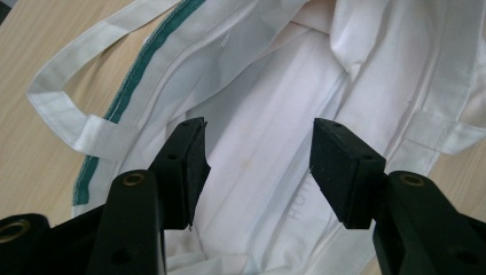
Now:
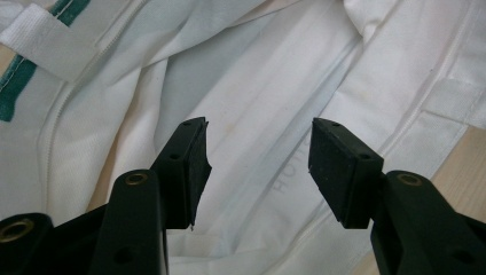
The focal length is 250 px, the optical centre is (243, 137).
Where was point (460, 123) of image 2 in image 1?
[433, 150]
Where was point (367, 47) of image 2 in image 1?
[354, 86]
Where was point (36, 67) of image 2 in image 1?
[98, 158]
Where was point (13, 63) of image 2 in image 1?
[84, 161]
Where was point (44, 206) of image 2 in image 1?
hidden
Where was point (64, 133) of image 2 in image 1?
hidden
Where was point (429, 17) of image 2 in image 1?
[403, 56]
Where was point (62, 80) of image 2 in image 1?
[115, 160]
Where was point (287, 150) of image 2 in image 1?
[296, 181]
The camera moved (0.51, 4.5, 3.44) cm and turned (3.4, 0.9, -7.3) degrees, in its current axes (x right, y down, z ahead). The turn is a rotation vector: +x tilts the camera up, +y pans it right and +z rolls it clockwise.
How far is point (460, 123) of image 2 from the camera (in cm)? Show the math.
In image 1: (433, 150)
Lens distortion: small
Without the rotation = (433, 150) rotated by (-3.4, -0.9, 7.3) degrees = (424, 188)
Shift in y = 188 - 123 = 65 px
Pixels from centre = 188 - 137 = 51 px
Depth = (focal length * move down - pixels from centre * move ahead) / shift = (250 * 4.5 - 51 * 3.44) / 65 = (1125 - 175.44) / 65 = 949.56 / 65 = 14.6 cm
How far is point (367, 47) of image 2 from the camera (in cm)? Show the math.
In image 1: (354, 86)
Lens distortion: small
Without the rotation = (354, 86) rotated by (-3.4, -0.9, 7.3) degrees = (353, 116)
Shift in y = 116 - 47 = 69 px
Pixels from centre = 116 - 137 = -21 px
Depth = (focal length * move down - pixels from centre * move ahead) / shift = (250 * 4.5 - (-21) * 3.44) / 69 = (1125 - (-72.24)) / 69 = 1197.24 / 69 = 17.4 cm
